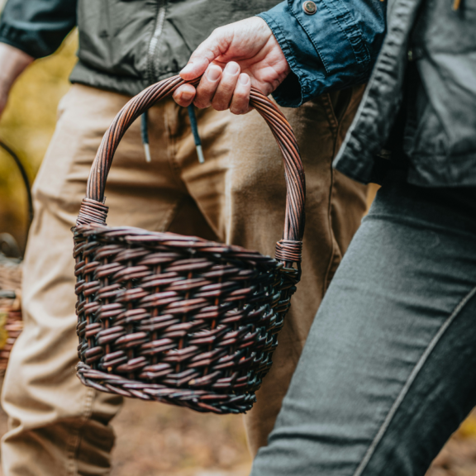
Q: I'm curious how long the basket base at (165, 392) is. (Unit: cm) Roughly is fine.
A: About 18cm, I think.
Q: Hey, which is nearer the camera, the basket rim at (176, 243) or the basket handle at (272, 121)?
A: The basket rim, by the look of it.
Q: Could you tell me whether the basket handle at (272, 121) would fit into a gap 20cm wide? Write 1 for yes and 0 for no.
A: 0
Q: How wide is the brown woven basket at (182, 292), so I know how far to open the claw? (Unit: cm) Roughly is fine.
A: About 23cm across.
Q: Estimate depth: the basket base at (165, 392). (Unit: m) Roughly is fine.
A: About 0.70m.
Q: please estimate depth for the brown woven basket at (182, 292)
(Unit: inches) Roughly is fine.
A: I'd estimate 27in.
